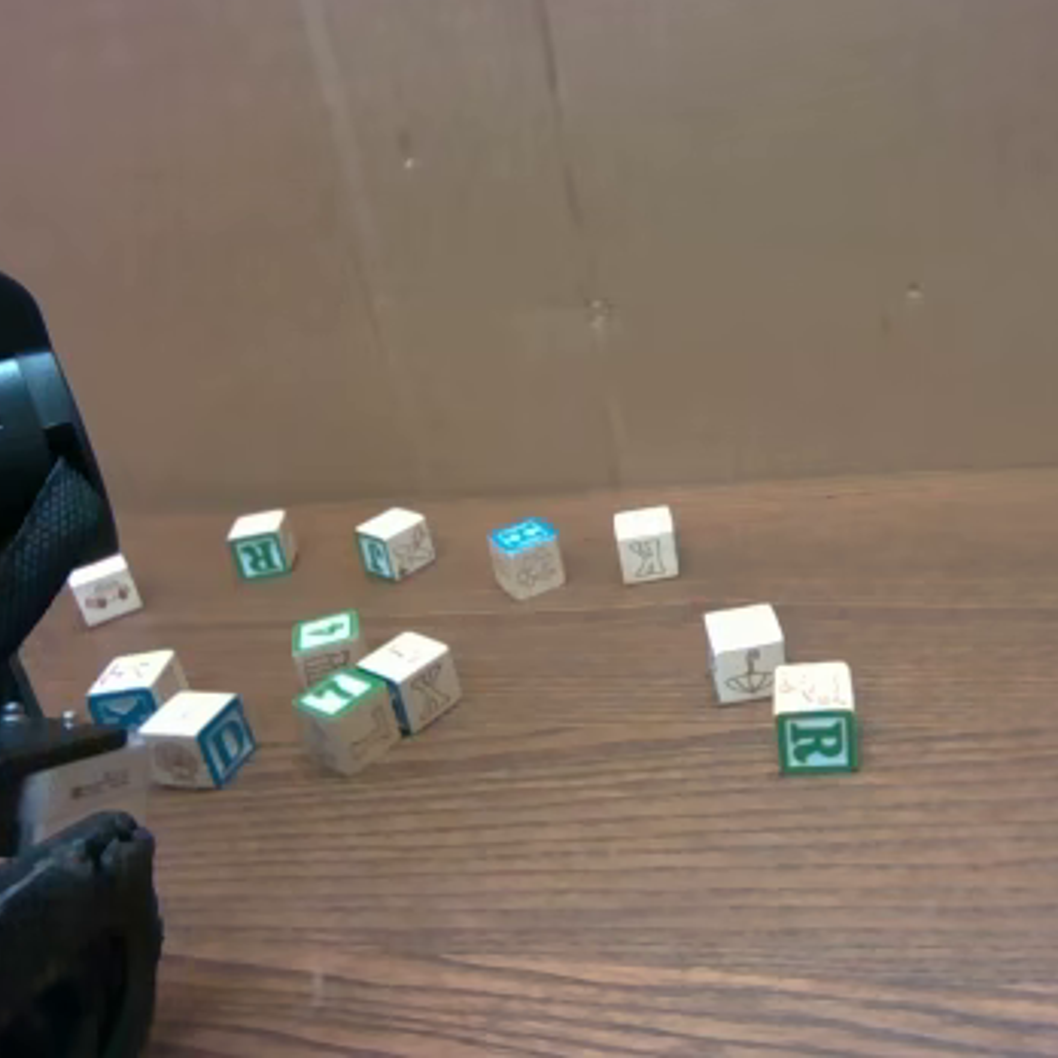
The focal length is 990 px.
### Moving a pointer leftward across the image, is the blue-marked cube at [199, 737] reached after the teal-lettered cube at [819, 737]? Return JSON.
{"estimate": "yes"}

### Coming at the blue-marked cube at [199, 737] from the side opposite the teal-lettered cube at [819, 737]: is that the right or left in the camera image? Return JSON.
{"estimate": "left"}

